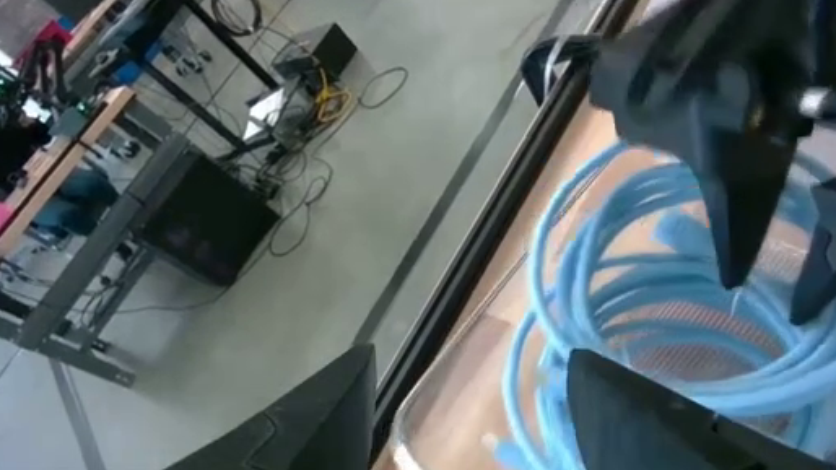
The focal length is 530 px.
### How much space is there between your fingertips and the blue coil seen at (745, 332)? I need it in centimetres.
23

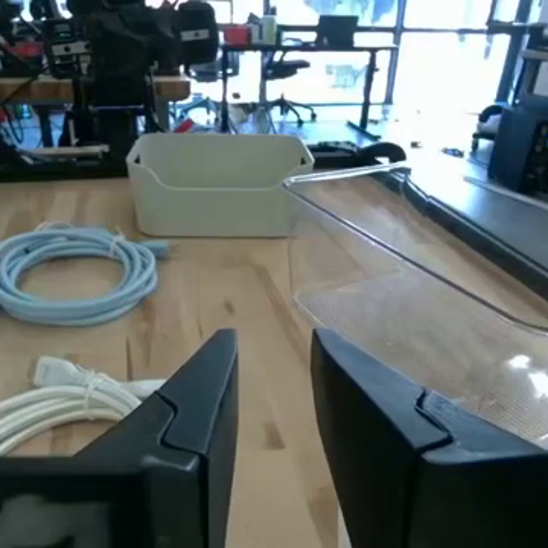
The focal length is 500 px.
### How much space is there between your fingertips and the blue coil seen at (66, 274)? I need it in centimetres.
39

